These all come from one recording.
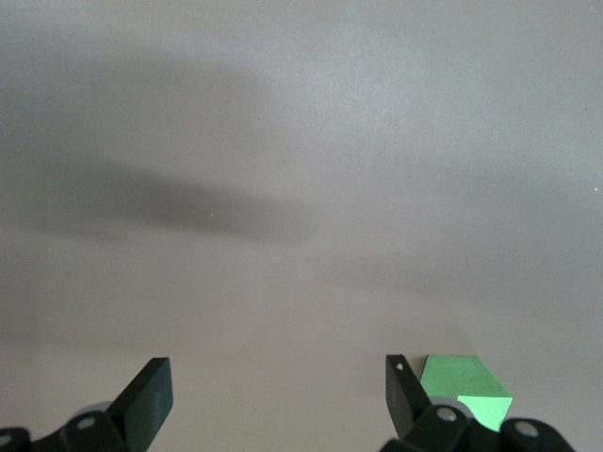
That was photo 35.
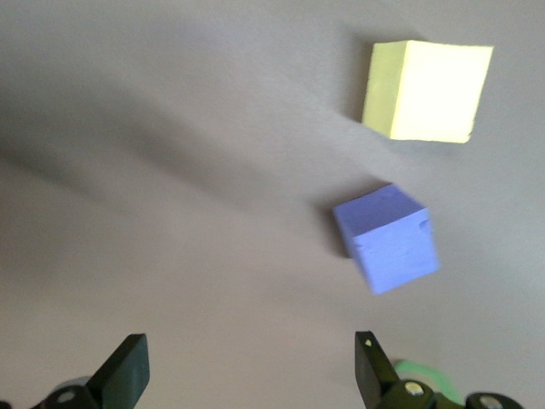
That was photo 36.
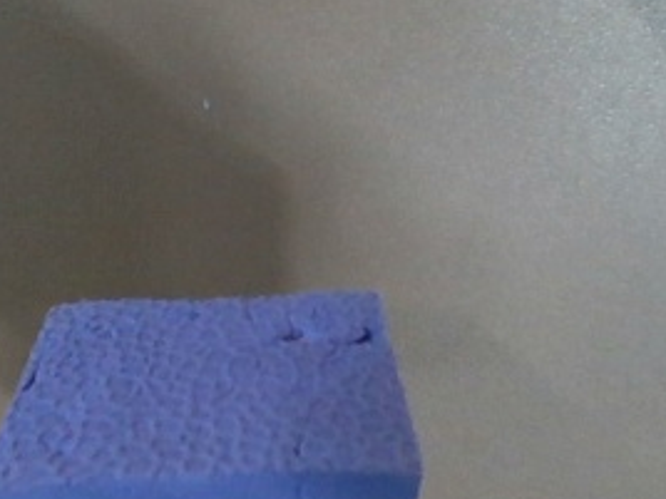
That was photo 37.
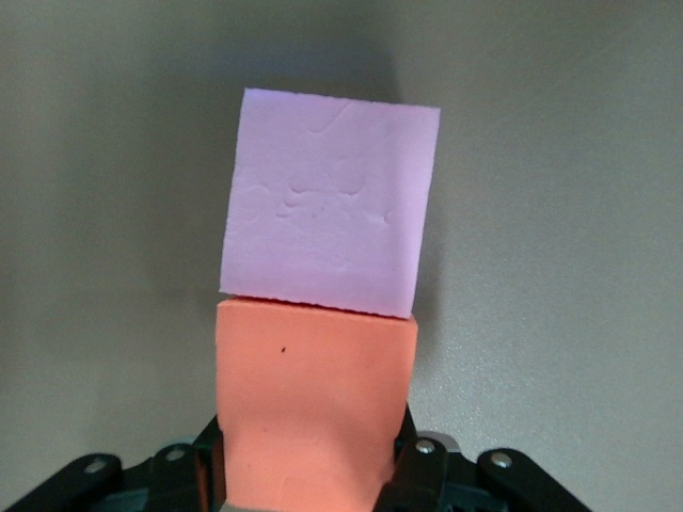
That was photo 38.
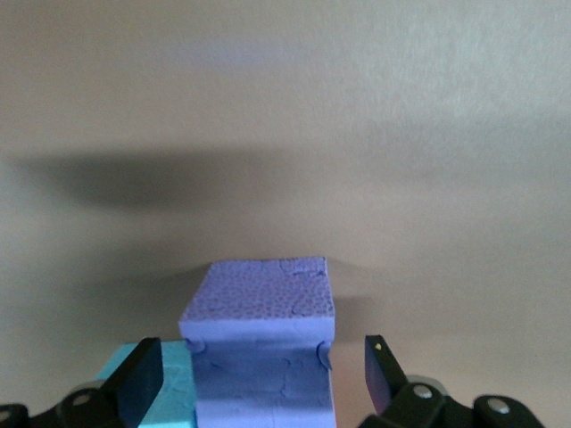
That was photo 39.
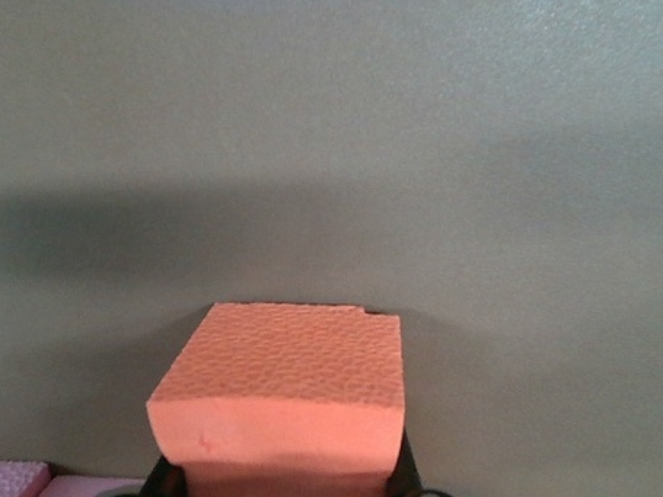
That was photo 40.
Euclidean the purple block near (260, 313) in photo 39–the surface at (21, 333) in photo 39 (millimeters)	170
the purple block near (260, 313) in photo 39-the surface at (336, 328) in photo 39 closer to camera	purple block near (260, 313) in photo 39
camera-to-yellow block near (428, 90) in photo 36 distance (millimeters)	236
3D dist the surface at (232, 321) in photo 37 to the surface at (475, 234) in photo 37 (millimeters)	73
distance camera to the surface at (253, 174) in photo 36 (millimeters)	304
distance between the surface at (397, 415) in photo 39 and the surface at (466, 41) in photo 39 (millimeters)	156
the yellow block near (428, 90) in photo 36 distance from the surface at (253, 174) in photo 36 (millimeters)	148
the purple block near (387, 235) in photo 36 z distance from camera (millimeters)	275
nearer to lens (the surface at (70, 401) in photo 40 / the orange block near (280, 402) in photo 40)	orange block near (280, 402) in photo 40
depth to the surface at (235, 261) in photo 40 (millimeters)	178
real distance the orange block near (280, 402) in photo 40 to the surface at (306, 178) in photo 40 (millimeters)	73
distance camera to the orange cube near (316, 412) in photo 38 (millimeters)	120
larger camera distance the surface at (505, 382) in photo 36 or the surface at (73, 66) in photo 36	surface at (505, 382) in photo 36
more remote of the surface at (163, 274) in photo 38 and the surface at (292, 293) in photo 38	surface at (163, 274) in photo 38
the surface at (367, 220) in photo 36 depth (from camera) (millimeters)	287
